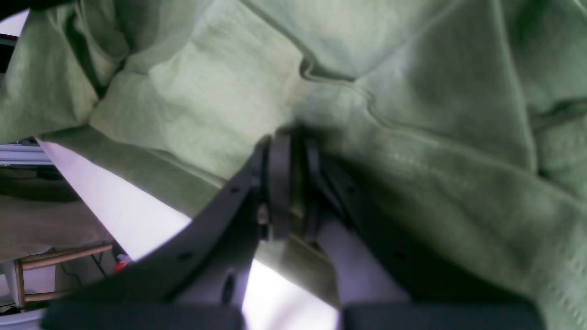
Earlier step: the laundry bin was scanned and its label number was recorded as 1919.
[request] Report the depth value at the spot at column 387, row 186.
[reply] ~3.7 inches
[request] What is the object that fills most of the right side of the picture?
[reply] It is a piece of crumpled green fabric.
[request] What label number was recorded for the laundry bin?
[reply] 1919
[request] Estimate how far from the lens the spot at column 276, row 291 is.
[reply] ~5.5 inches
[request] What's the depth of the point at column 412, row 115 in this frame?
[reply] ~3.8 inches
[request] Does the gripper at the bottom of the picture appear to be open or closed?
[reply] It appears closed.
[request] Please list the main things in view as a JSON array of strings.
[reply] ["green fabric", "white surface", "black gripper fingers"]
